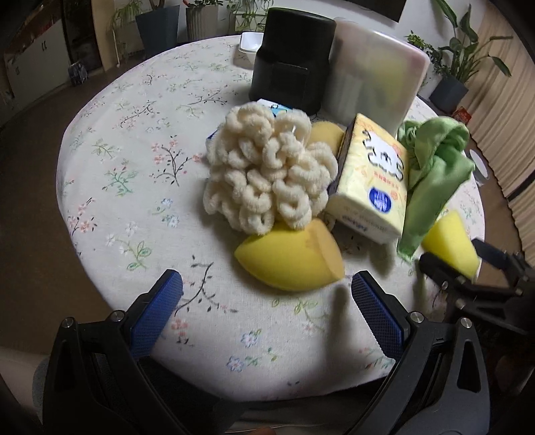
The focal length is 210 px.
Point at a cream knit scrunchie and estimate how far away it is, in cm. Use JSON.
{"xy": [266, 177], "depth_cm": 9.8}
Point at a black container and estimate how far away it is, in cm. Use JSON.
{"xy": [290, 71], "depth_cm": 15.7}
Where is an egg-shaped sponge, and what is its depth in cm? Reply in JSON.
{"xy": [287, 259], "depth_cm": 9.4}
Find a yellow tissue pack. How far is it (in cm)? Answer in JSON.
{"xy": [368, 189], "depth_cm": 10.2}
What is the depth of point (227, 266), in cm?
12.0
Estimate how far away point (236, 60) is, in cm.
27.8
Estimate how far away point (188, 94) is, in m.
0.209
